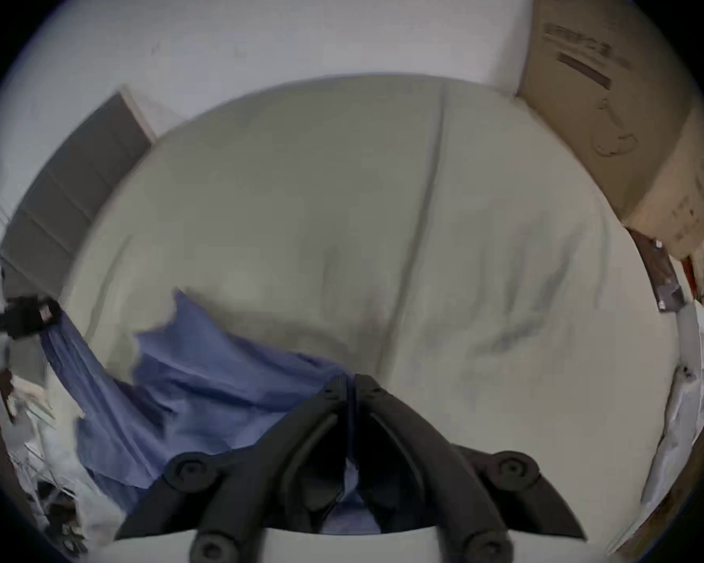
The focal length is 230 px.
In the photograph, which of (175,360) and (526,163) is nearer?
(175,360)

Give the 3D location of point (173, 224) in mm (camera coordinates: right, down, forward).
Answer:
(-276, -90, 272)

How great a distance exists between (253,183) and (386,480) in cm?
33.4

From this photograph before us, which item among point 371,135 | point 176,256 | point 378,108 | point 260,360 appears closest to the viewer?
point 260,360

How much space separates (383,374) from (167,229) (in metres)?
0.36

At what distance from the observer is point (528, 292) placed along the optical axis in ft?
0.55

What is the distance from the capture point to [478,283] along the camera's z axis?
17.7 cm

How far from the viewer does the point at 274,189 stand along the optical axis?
26.1 centimetres

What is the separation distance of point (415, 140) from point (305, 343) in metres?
0.30

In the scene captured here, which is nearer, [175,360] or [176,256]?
[175,360]

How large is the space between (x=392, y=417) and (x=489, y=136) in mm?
424

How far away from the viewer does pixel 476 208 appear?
0.21 metres

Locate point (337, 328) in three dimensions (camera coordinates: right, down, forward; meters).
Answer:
(-0.011, 0.037, 0.175)

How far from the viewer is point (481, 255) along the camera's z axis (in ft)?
0.62

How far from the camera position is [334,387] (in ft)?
0.30

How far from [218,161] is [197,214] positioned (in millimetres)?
144

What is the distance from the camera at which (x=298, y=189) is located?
0.833 ft

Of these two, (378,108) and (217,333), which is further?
(378,108)

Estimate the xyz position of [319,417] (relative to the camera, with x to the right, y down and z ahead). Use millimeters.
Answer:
(-11, 49, 71)

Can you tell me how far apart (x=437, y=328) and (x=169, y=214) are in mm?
418

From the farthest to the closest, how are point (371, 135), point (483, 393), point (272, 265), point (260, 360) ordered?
point (371, 135) > point (272, 265) > point (260, 360) > point (483, 393)

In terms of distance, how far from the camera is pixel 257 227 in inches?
9.24

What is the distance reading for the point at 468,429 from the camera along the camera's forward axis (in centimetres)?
12.8
